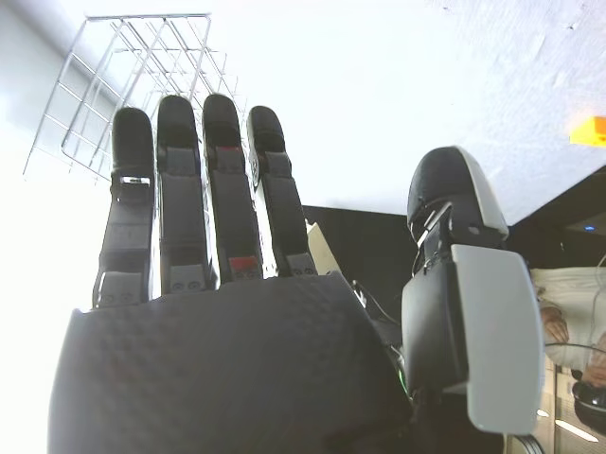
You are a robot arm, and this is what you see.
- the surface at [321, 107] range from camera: 32.8 cm
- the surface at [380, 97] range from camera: 30.0 cm
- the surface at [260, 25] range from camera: 24.1 cm
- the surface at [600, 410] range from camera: 72.1 cm
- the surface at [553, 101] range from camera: 26.0 cm
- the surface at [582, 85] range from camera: 23.8 cm
